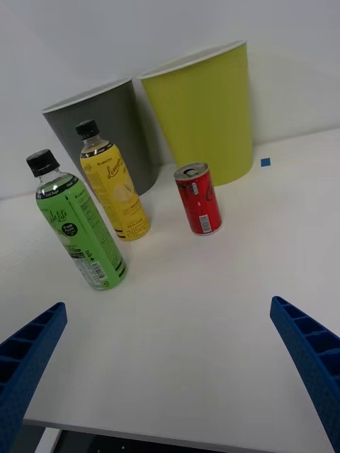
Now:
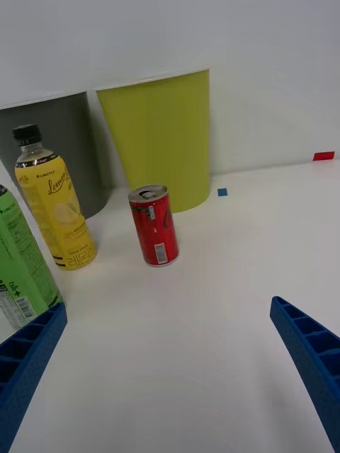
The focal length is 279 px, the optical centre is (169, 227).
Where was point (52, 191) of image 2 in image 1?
[110, 175]
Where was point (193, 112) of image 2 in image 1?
[231, 88]
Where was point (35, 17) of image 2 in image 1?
[82, 14]
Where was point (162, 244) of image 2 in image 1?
[206, 215]
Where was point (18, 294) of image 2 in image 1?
[92, 259]
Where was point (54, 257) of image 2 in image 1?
[116, 230]
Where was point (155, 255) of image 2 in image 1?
[200, 226]
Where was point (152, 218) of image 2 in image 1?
[196, 193]
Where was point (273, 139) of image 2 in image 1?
[319, 102]
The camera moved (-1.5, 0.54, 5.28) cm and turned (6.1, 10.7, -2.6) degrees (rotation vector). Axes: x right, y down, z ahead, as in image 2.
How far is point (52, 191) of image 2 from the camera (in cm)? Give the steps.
Match in image 1: (110, 175)
Lens distortion: small
With the camera's turn undone = (110, 175) rotated by (-6.1, -10.7, 2.6) degrees = (56, 199)
Parallax in y = 199 - 191 = 8 px, too small to triangulate
Estimated depth ≈ 35.7 cm
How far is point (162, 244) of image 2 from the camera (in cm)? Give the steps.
Match in image 1: (206, 215)
Lens distortion: small
With the camera's turn undone = (206, 215) rotated by (-6.1, -10.7, 2.6) degrees = (153, 245)
Parallax in x = 153 - 162 = -9 px, too small to triangulate
Estimated depth ≈ 37.5 cm
